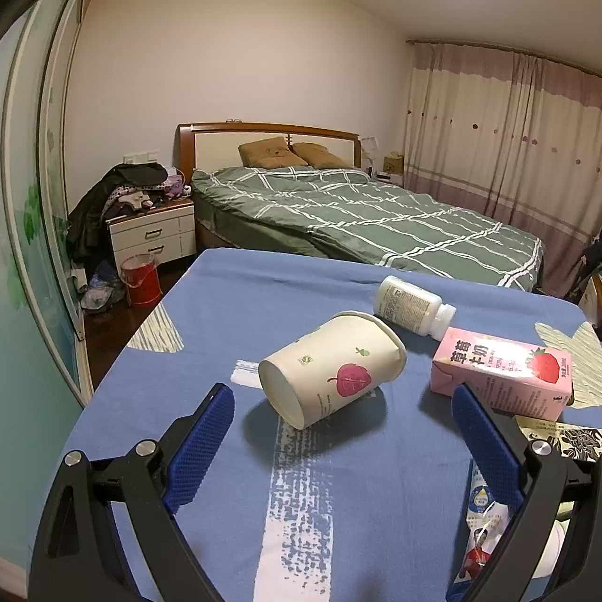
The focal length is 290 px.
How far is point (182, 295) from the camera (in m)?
0.306
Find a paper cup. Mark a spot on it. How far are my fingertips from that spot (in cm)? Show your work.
Where the fingertips would meet: at (339, 386), depth ≈ 13.1 cm
Paper cup: at (333, 371), depth ≈ 18.6 cm
Forward = object depth - fingertip depth = 18.6 - 13.1 = 5.5 cm
Right of the fingertips ≈ -0.4 cm
Down from the fingertips ≈ 0.5 cm
Total distance = √(forward² + right² + down²) = √(5.5² + (-0.4)² + 0.5²) = 5.5 cm
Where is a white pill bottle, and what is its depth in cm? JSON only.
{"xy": [410, 306], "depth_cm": 29.9}
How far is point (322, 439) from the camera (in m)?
0.196
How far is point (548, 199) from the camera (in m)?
2.179
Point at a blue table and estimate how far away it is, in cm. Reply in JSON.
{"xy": [342, 518], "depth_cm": 14.7}
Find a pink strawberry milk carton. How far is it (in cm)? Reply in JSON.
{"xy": [502, 371], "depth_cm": 19.9}
